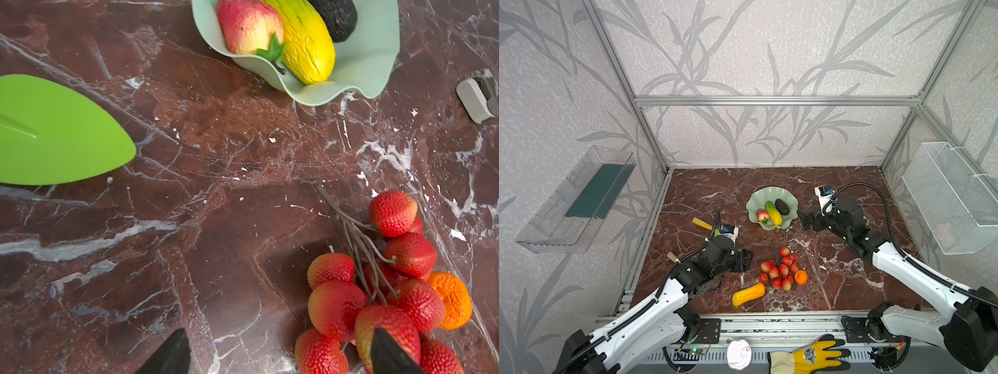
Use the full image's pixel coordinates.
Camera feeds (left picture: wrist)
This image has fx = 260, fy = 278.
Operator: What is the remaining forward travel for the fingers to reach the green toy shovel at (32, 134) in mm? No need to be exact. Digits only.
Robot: 115
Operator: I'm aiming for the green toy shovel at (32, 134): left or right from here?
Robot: left
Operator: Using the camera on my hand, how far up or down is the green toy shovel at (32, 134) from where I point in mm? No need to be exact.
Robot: up by 44
